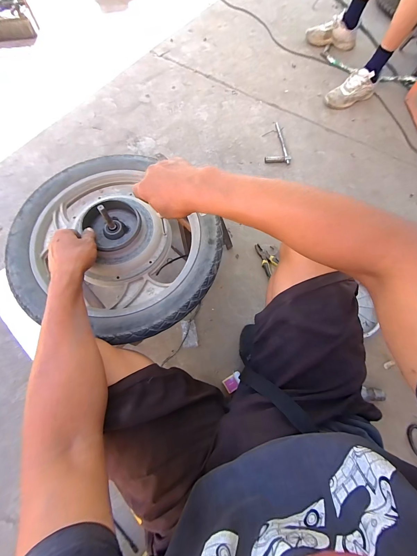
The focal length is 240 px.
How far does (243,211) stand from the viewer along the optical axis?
0.287 metres

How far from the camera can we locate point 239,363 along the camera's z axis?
2.333ft

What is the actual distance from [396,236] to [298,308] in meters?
0.208

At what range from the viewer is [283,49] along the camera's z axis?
117.8 cm

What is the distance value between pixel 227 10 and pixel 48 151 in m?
1.236

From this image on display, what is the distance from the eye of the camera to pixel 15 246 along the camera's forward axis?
1.593 feet

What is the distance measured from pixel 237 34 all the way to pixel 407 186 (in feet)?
3.709

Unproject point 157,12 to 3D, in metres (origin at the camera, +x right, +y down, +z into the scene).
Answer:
(-0.276, -1.445, 1.299)

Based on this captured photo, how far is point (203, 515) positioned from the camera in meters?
0.287

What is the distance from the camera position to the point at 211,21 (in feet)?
4.161

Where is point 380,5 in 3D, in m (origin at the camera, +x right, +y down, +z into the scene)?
(0.884, -1.396, 1.225)

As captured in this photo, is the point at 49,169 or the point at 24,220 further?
the point at 49,169

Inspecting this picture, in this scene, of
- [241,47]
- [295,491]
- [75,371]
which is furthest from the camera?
[241,47]

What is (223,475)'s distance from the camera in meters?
0.328

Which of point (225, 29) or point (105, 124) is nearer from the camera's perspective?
point (105, 124)

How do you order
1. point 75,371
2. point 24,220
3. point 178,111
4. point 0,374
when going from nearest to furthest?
point 75,371, point 24,220, point 0,374, point 178,111

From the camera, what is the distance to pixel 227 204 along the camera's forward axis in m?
0.290

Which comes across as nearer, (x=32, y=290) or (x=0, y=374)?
(x=32, y=290)

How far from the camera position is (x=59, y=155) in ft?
3.235

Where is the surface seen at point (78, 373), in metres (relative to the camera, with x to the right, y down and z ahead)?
(-0.170, 0.125, 0.313)

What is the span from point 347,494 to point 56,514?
0.283 metres

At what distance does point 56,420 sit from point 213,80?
1.412m

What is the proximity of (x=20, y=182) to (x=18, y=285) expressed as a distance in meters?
0.696
